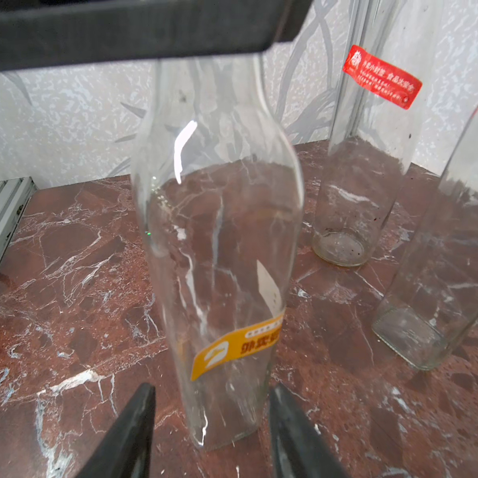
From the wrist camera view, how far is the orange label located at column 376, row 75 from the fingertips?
~9.9 in.
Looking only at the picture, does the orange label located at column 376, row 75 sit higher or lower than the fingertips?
Higher.
